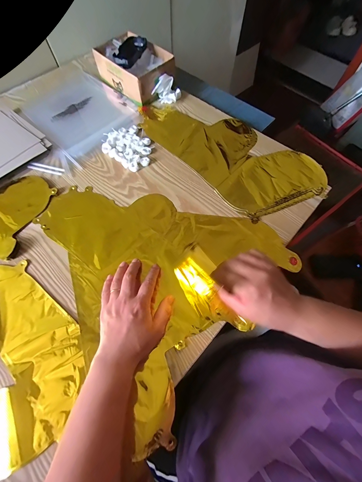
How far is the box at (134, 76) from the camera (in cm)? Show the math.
Endpoints: (93, 48), (154, 87)
Real span ≈ 19.2 cm
Span in pixels = √((154 − 93)² + (87 − 48)²) = 72 px
Focal length ≈ 210 px
Distance from the camera = focal length × real span ÷ span in pixels = 210 × 19.2 ÷ 72 = 56.0 cm
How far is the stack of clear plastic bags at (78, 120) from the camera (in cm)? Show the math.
Endpoints: (20, 110), (136, 112)
Real span ≈ 29.8 cm
Span in pixels = √((136 − 20)² + (112 − 110)²) = 116 px
Distance from the camera = focal length × real span ÷ span in pixels = 210 × 29.8 ÷ 116 = 53.9 cm
